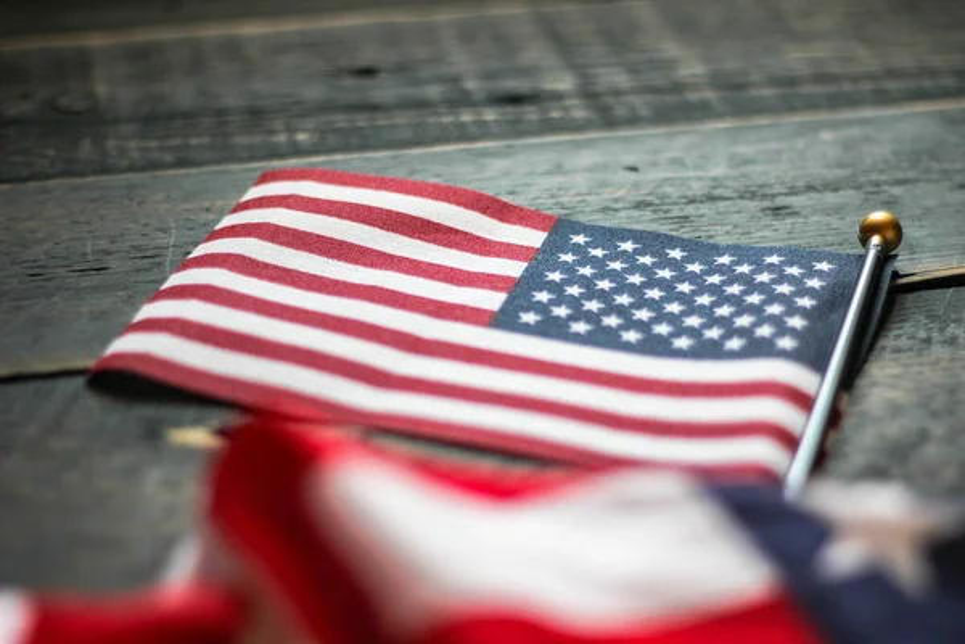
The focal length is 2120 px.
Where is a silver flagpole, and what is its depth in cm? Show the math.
Position in the image: (843, 353)
Opposite edges: (792, 498), (888, 214)
Span in the image = √((888 − 792)² + (498 − 214)²) = 300 px
Real span ≈ 6.0 cm
Depth = focal length × real span ÷ span in the image = 2120 × 6.0 ÷ 300 = 42.4 cm
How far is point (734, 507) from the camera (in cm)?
34.8
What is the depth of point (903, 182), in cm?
51.0
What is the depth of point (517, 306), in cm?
43.8
